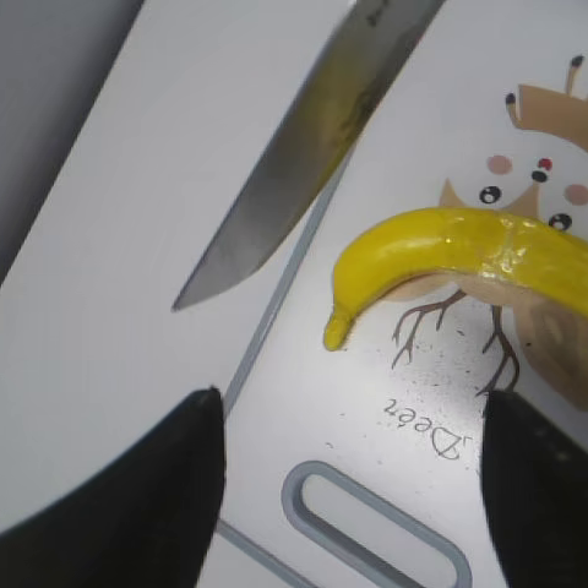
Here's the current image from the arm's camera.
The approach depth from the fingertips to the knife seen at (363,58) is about 0.275m.
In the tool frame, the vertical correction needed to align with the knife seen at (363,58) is 0.069m up.
